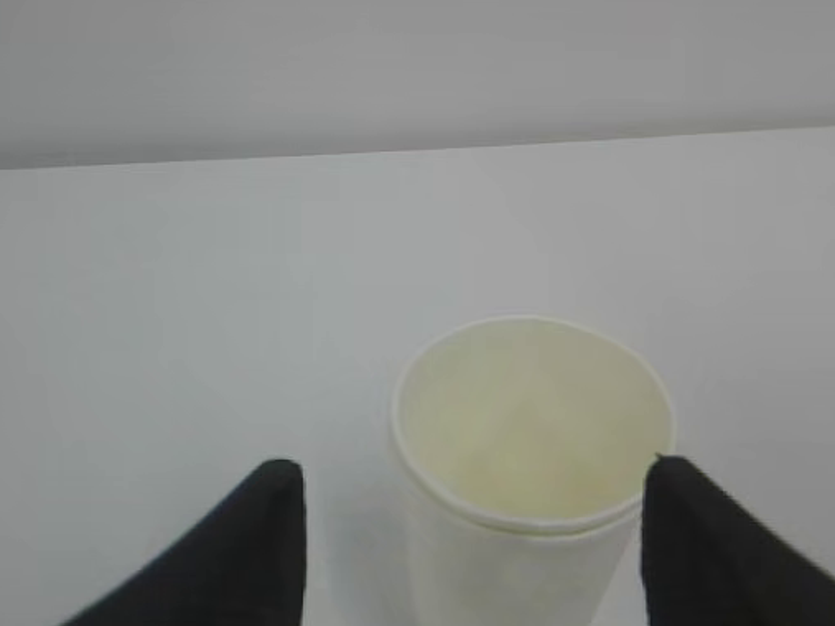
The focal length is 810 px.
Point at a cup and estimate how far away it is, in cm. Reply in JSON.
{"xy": [531, 424], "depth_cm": 23.3}
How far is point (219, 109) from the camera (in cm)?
46.0
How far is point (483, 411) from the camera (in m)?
0.23
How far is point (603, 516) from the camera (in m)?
0.17
